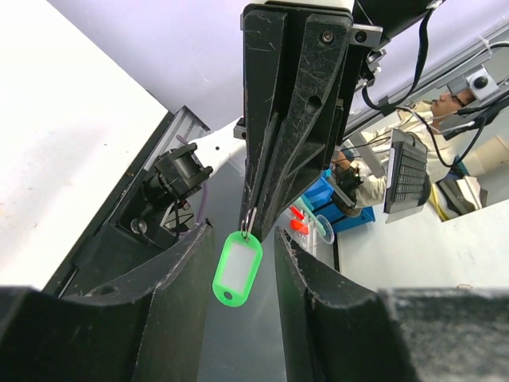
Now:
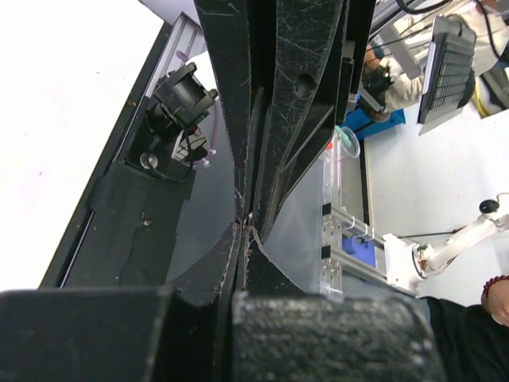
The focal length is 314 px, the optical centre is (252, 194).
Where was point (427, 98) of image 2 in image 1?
[390, 192]
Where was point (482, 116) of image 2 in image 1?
[442, 220]
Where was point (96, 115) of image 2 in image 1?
[97, 180]
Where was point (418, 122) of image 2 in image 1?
[384, 211]
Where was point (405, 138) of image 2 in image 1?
[375, 236]
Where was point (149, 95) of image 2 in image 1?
[147, 168]
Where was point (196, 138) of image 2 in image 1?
[184, 212]
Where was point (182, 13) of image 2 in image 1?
[184, 106]
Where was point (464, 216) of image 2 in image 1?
hidden
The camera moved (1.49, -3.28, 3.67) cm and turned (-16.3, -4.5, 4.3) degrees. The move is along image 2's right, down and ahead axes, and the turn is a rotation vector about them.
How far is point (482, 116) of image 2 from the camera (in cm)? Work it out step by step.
Same point in image 1: (442, 220)
Lens distortion: small
With the camera's turn undone = (442, 220) rotated by (16.3, 4.5, -4.3) degrees = (481, 112)
Shift in y = 112 - 116 = -4 px, too small to triangulate
Depth by eye ≈ 213.7 cm
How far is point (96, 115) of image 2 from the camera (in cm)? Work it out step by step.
Same point in image 1: (97, 180)
Lens distortion: small
With the camera's turn undone = (97, 180) rotated by (16.3, 4.5, -4.3) degrees = (116, 100)
Shift in x = 116 - 96 = 20 px
Pixels from centre = 116 - 252 = -136 px
Depth = (focal length × move right - pixels from centre × move ahead) / shift = (314 × 1.49 - (-136) × 3.67) / 20 = (467.86 - (-499.12)) / 20 = 966.98 / 20 = 48.3 cm
